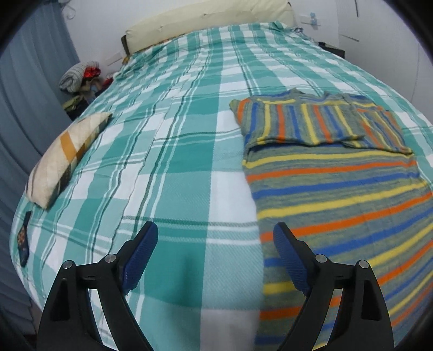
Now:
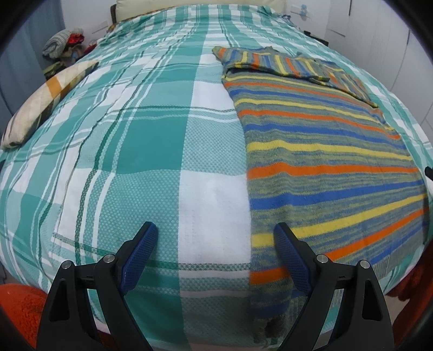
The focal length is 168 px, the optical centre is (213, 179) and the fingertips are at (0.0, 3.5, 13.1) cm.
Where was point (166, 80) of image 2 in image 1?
[180, 167]
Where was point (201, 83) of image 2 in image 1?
[219, 175]
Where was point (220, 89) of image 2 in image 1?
[240, 182]
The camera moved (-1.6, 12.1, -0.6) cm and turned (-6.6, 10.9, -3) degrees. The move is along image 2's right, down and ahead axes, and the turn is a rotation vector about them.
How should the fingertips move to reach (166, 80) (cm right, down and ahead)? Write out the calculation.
Match in image 1: (180, 167)
Lens distortion: too large to triangulate
Depth ≈ 24.6 cm
Right of the camera ≈ -8.2 cm
Down from the camera ≈ -17.1 cm
Offset = (right, down, depth) - fingertips = (-8.2, -17.1, 24.6) - (0.0, 3.5, 13.1) = (-8.2, -20.6, 11.5) cm
Between the fingers? no
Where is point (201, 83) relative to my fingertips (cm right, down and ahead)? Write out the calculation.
Match in image 1: (219, 175)
Lens distortion: too large to triangulate
Depth ≈ 23.5 cm
Right of the camera ≈ -1.9 cm
Down from the camera ≈ -15.2 cm
Offset = (right, down, depth) - fingertips = (-1.9, -15.2, 23.5) - (0.0, 3.5, 13.1) = (-1.9, -18.7, 10.4) cm
Between the fingers? no
